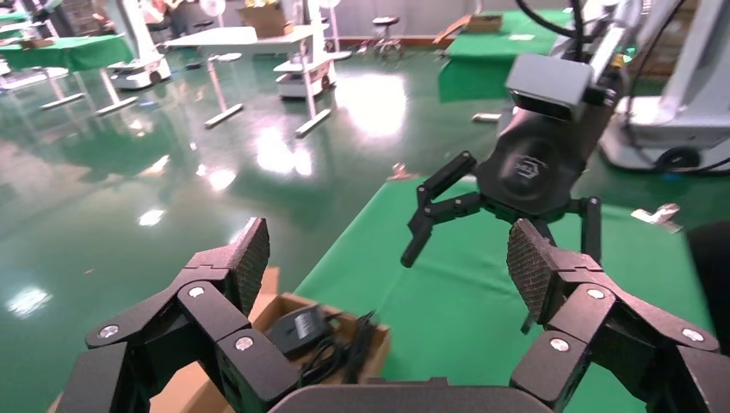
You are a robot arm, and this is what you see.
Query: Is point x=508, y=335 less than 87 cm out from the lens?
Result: Yes
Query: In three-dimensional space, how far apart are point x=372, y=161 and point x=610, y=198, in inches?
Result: approx 61 in
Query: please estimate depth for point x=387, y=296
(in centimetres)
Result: Depth: 63 cm.
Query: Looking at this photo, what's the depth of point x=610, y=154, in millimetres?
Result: Looks like 2322 mm.
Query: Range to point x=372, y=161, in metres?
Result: 2.84 m or so.
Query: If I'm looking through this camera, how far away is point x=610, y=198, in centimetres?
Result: It's roughly 207 cm from the lens.
